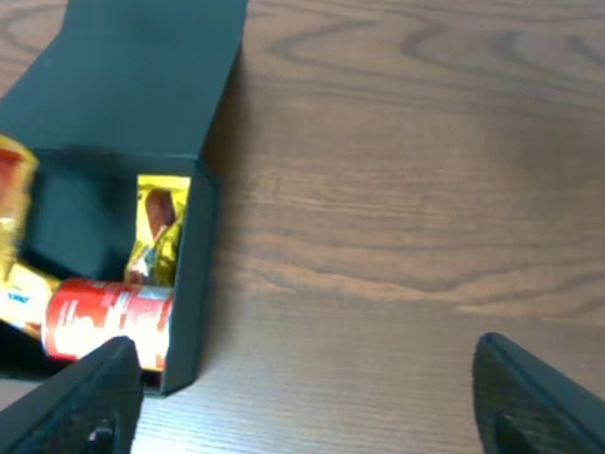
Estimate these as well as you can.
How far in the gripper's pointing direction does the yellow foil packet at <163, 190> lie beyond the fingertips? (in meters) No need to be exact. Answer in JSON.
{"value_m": 0.33}
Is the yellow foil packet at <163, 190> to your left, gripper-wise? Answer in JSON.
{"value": true}
